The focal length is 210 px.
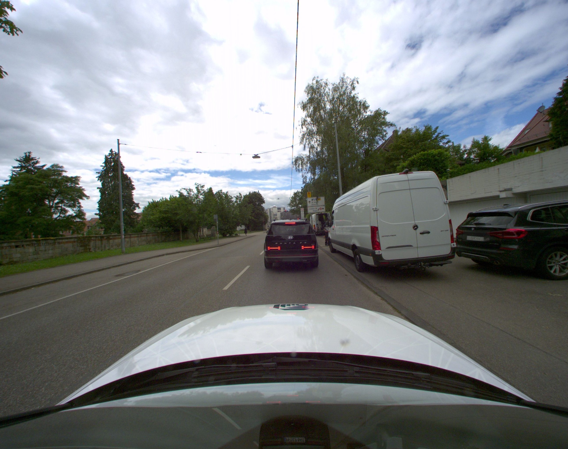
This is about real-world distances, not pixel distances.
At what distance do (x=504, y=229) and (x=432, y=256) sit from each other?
5.17 feet

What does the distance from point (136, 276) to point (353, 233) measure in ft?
25.9

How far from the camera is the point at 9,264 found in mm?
11383

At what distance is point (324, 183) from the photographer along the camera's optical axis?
71.8 ft

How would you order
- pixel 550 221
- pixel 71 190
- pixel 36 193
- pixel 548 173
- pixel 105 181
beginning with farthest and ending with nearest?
pixel 105 181
pixel 71 190
pixel 36 193
pixel 548 173
pixel 550 221

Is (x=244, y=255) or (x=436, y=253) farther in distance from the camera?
(x=244, y=255)

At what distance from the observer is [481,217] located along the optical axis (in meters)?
5.66

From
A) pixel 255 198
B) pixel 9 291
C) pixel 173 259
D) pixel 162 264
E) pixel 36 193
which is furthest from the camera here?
pixel 255 198

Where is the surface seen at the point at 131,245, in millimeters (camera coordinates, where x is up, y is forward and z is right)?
(-2188, 20942, -15430)

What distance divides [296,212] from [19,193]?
54.5 meters

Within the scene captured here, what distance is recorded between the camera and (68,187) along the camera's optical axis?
39654 millimetres

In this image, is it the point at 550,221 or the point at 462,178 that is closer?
the point at 550,221

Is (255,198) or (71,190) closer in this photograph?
(71,190)

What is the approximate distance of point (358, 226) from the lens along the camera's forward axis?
6058 mm

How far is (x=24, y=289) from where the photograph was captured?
6848mm

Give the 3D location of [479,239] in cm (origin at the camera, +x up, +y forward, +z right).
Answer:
(-38, 511, 460)

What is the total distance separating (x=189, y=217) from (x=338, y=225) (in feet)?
66.5

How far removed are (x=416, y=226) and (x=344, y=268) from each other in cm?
274

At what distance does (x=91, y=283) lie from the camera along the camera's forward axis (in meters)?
7.40

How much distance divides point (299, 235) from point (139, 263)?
31.9 ft

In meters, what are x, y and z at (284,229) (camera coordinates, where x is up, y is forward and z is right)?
(-0.27, 8.73, -0.15)

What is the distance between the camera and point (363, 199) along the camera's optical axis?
5735 millimetres

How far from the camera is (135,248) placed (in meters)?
19.6
